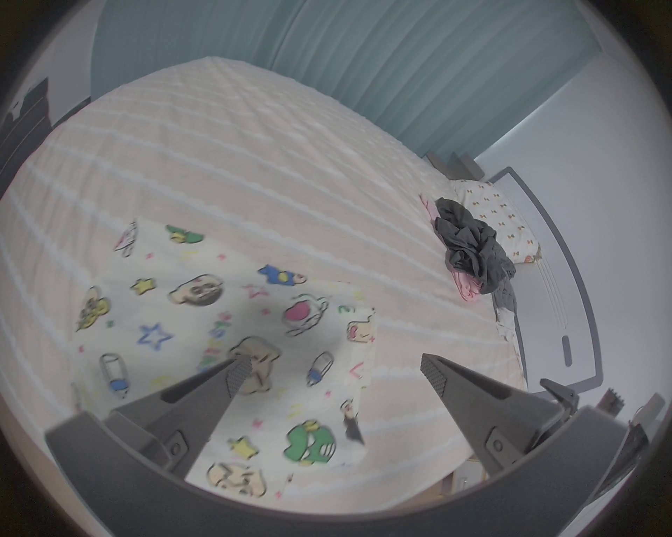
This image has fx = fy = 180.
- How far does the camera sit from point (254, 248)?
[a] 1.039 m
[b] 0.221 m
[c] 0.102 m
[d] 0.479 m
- [b] 0.221 m
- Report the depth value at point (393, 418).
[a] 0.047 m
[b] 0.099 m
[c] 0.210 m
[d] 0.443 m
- [c] 0.210 m
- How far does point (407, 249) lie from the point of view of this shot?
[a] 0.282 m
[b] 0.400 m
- [b] 0.400 m
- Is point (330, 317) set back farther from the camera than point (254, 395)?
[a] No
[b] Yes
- [b] Yes
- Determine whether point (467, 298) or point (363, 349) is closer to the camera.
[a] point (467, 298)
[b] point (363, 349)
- [b] point (363, 349)
